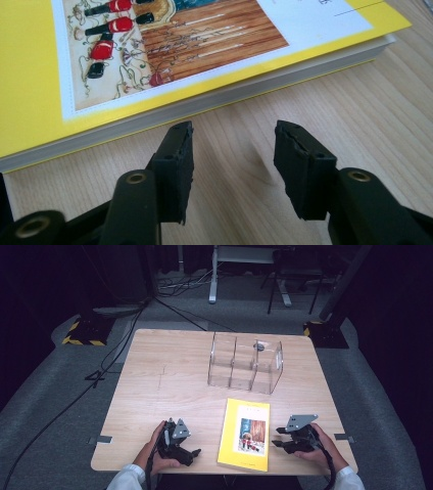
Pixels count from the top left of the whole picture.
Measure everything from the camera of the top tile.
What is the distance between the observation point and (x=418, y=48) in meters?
0.146

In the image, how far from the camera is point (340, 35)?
0.126 metres

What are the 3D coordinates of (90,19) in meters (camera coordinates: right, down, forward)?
(-0.080, -0.067, 0.141)

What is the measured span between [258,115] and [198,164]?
43 mm

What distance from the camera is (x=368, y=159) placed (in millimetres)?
120

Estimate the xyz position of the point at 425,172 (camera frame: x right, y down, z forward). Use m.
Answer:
(0.113, 0.026, 0.119)

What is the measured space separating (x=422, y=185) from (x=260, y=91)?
0.325ft

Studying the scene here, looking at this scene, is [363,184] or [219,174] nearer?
[363,184]

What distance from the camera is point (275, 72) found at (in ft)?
0.397

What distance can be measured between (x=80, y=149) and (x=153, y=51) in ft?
0.222

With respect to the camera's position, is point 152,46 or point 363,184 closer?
point 363,184

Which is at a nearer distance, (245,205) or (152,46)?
(245,205)

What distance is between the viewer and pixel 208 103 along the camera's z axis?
12.4 cm

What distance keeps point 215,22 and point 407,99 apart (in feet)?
0.415

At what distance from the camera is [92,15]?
0.142 metres

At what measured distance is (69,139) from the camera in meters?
0.113

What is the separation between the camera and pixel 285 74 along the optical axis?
122 mm
